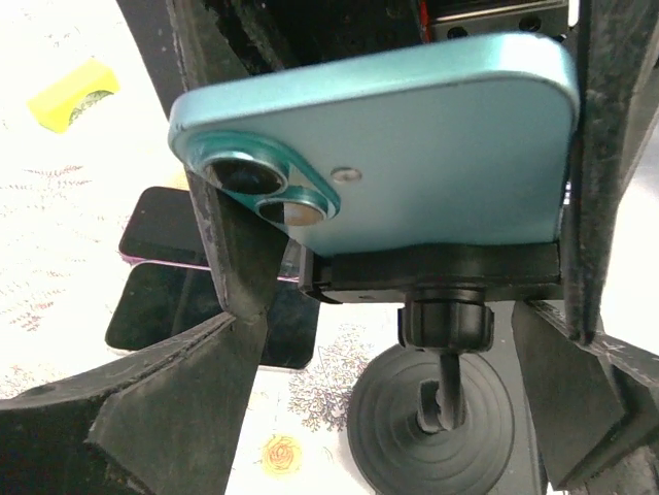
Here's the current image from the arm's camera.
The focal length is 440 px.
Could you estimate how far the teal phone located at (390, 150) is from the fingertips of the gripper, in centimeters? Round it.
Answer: Estimated at 8 cm.
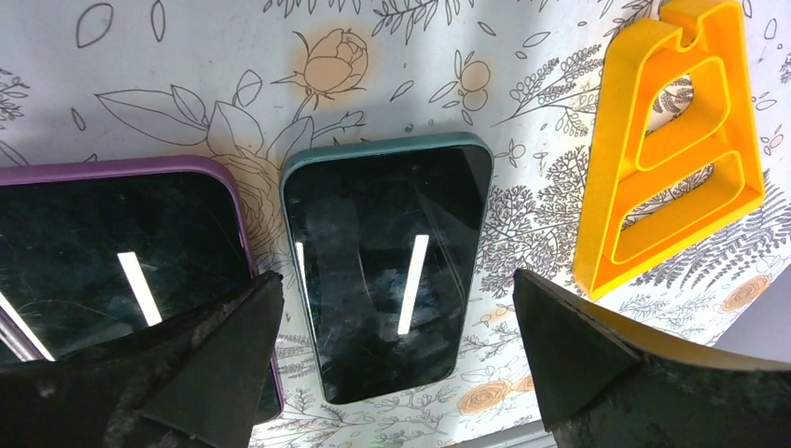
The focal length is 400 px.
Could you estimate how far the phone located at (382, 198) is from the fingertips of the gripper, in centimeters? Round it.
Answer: Estimated at 3 cm.
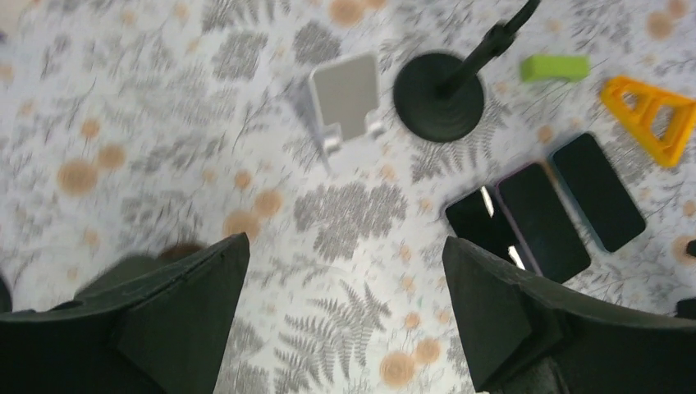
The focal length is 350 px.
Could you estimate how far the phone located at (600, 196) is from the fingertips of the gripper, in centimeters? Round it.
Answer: Estimated at 43 cm.
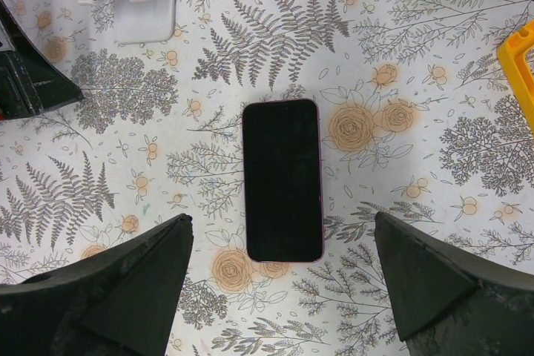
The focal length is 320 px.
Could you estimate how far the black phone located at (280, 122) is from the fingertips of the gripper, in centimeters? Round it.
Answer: Estimated at 16 cm.
